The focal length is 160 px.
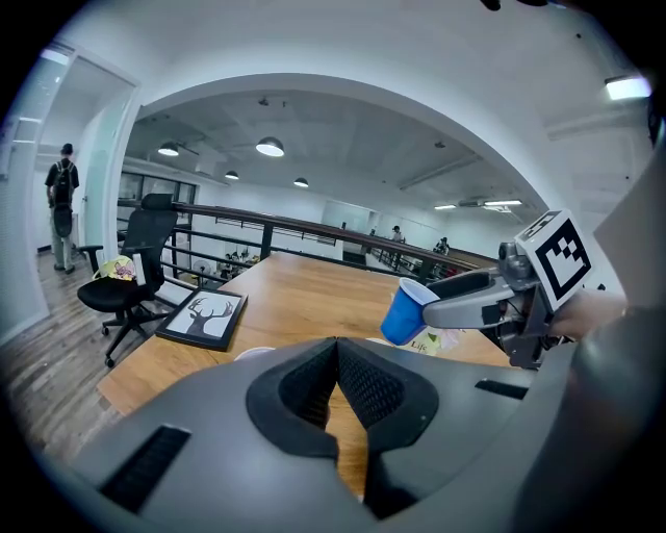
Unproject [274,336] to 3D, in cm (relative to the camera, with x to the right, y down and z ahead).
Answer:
(-13.0, 15.7, 31.1)

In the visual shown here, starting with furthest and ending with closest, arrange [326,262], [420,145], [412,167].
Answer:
1. [412,167]
2. [420,145]
3. [326,262]

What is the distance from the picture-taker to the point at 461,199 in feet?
15.215

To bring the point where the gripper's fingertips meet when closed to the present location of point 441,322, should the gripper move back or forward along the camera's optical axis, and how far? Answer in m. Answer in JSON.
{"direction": "forward", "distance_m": 0.025}

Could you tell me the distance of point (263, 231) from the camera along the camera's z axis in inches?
42.81

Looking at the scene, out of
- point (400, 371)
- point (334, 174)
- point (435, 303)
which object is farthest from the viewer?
point (334, 174)

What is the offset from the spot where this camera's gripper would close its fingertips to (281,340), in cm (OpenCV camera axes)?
(-12.0, 11.0, 19.7)

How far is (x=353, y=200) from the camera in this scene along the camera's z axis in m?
5.594

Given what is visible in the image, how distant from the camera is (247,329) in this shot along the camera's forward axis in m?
0.307

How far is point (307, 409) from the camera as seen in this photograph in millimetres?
69

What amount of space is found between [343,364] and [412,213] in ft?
21.966

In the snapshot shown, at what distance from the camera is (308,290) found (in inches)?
22.39

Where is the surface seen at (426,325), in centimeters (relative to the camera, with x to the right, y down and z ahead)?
(10.9, 7.2, 16.3)

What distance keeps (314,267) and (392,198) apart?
574.2 centimetres

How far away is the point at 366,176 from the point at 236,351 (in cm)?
603.1

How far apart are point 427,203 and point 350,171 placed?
3285 mm

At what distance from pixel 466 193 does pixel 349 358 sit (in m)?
6.496

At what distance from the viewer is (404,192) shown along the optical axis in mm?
5332

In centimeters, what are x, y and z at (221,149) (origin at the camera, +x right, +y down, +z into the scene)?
(-366.5, -375.8, 374.4)

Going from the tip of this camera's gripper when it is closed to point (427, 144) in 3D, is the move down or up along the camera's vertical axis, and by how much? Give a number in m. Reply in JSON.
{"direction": "up", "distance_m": 2.941}

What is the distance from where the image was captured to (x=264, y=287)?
1.658 ft

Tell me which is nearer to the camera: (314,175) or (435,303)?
(435,303)

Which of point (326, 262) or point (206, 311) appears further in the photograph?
point (326, 262)

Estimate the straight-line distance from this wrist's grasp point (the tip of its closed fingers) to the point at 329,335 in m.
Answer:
0.276

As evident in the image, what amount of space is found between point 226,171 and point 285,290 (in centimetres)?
675.7

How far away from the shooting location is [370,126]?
284.2 centimetres

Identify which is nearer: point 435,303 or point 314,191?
point 435,303
